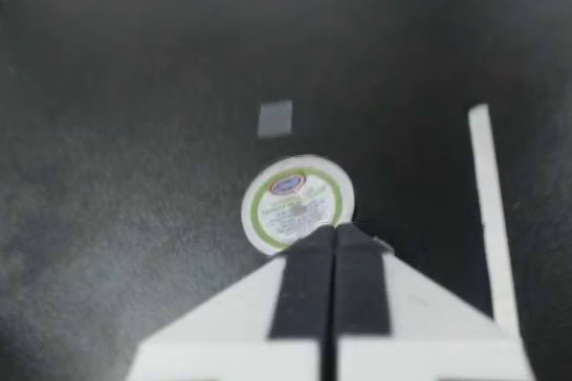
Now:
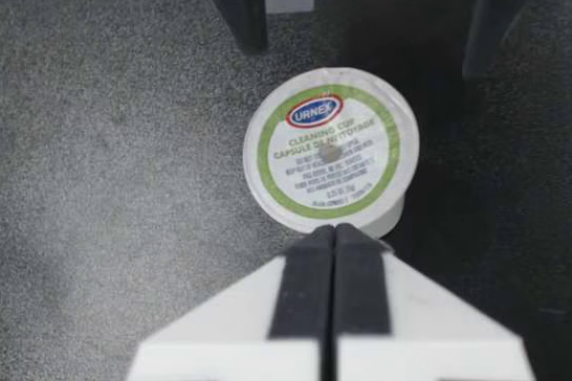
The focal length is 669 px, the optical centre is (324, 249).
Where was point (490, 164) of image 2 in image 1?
[412, 219]
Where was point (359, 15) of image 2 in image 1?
[321, 126]
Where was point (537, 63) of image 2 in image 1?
[444, 152]
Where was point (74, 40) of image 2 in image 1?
[120, 149]
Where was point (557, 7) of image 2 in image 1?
[457, 116]
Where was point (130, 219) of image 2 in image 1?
[157, 268]
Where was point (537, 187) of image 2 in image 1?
[445, 233]
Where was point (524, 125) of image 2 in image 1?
[435, 192]
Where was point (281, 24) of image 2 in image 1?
[266, 134]
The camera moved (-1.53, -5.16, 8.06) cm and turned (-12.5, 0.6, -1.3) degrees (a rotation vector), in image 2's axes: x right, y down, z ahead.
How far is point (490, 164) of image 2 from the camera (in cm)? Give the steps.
In image 1: (412, 219)
Lens distortion: small
Corrected for the turn = (412, 219) rotated by (12.5, -0.6, 1.3) degrees = (410, 71)
Parallax in y = 71 - 164 = -93 px
Pixels from centre = 71 - 249 = -178 px
Depth = (focal length × move down - pixels from centre × move ahead) / parallax = (669 × (-5.16) - (-178) × 8.06) / (-93) = (-3452.04 - (-1434.68)) / (-93) = -2017.36 / (-93) = 21.7 cm
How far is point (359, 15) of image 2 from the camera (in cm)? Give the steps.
In image 1: (321, 126)
Lens distortion: small
Corrected for the turn = (321, 126) rotated by (12.5, -0.6, 1.3) degrees = (318, -34)
Parallax in y = -34 - 15 = -49 px
Pixels from centre = -34 - 249 = -283 px
Depth = (focal length × move down - pixels from centre × move ahead) / parallax = (669 × (-5.16) - (-283) × 8.06) / (-49) = (-3452.04 - (-2280.98)) / (-49) = -1171.06 / (-49) = 23.9 cm
